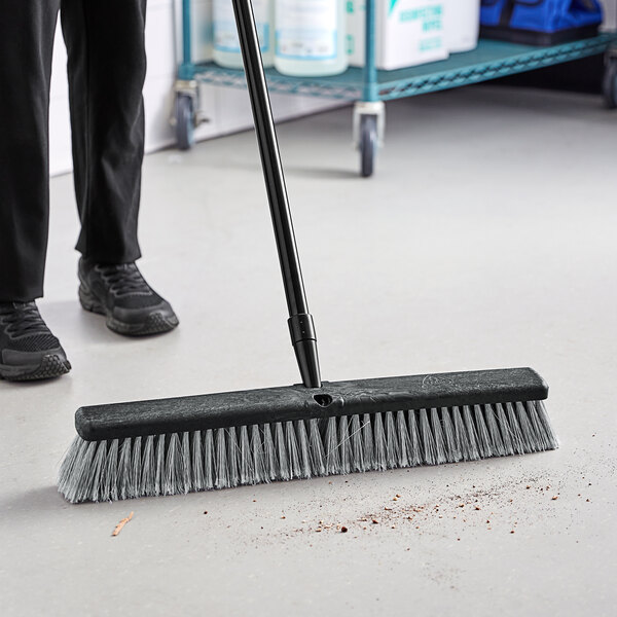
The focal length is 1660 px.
To pick up the caster wheel located at 368,144, how wide is it across in m? Tell me briefly.

Around 0.04 m across.

I'd like to know which is nearer the camera: the caster wheel located at 368,144 or the broom bristle located at 297,450. Tell me briefly.

The broom bristle is in front.

Report the longest visible dimension of the caster wheel located at 368,144. Use m. Tell me briefly.

It's 0.14 m long.

Determine the length of the broom bristle located at 297,450. Use m. Tell me briefly.

Around 0.66 m, longest side.

What's the camera depth reading for the teal wire shelf in m? Tell me briefly.

The teal wire shelf sits about 3.90 m away.

